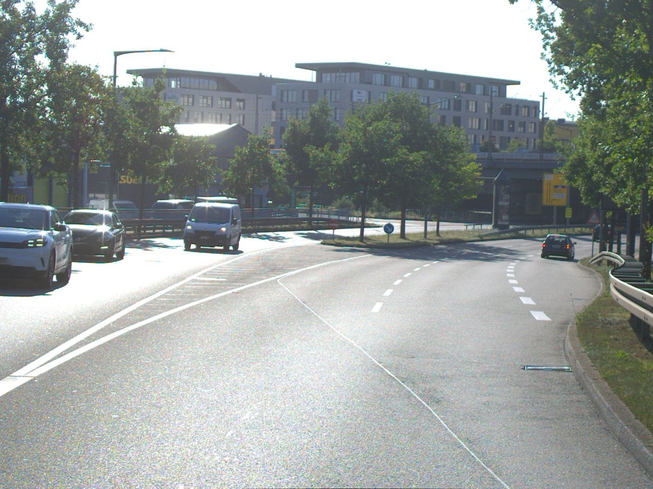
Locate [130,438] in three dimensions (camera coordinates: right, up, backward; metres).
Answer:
(-1.34, -1.32, -9.62)

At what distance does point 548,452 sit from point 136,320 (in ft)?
36.8

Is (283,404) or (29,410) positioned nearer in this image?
(29,410)

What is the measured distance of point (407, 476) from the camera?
8.63 metres

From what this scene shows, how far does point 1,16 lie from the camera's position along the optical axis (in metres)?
45.1

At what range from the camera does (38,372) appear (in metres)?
13.2

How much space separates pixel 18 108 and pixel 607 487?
3783 centimetres

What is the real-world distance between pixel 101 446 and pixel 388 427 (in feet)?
7.61

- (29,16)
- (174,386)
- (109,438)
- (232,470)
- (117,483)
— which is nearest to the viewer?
(117,483)

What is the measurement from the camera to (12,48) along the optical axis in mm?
44290

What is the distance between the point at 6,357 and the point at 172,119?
58.2 metres

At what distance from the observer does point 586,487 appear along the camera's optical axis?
836 centimetres

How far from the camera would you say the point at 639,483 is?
856 cm

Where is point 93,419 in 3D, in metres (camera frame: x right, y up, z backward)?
(-1.74, -1.30, -10.47)

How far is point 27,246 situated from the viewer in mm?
26860

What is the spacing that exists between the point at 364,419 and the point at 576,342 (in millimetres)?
9397

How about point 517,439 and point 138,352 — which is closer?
point 517,439

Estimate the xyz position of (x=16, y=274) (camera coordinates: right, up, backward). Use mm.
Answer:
(-5956, -572, -26938)

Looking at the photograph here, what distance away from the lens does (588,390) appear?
13.6 meters

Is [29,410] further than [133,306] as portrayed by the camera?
No

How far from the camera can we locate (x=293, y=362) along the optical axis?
49.7ft

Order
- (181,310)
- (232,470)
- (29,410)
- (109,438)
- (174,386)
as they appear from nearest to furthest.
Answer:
(232,470) → (109,438) → (29,410) → (174,386) → (181,310)

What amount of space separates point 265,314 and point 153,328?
13.7 feet
